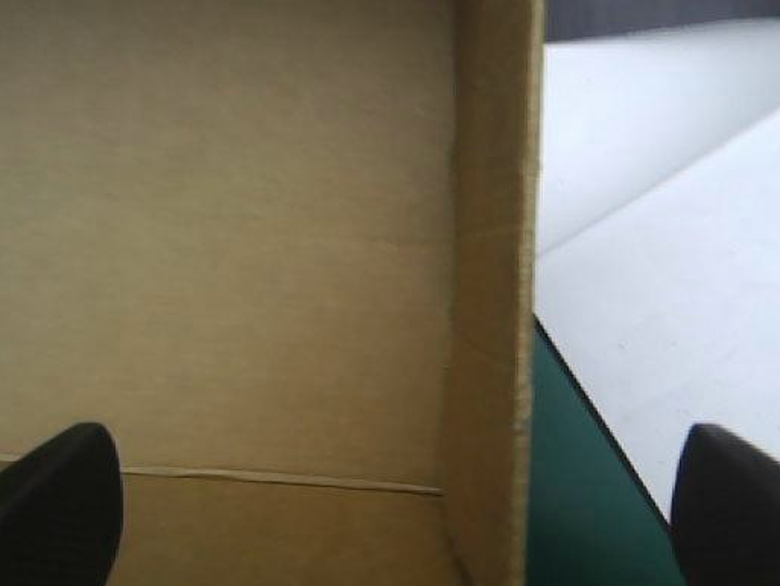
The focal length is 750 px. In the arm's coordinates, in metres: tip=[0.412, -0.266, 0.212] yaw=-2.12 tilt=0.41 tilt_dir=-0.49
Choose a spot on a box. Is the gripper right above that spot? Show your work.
Box: at (216, 189)
Spot straight below the gripper: (397, 389)
Error right in the picture: about -0.064 m
Error up in the picture: about 0.068 m
Picture right, in the arm's axes = (cos(yaw), sin(yaw)) = (cos(-2.12), sin(-2.12)) = (-0.522, -0.853)
Picture up, in the arm's axes = (-sin(yaw), cos(yaw)) = (0.853, -0.522)
Move = error right * picture right + error up * picture up = -0.064 * (-0.522, -0.853) + 0.068 * (0.853, -0.522) = (0.091, 0.019) m
Target = tip + move = (0.412, -0.266) + (0.091, 0.019) = (0.503, -0.247) m
Distance to move = sqrt(0.091^2 + 0.019^2) = 0.093 m
Lined up (within 0.02 m)? 0.093 >= 0.02, so no
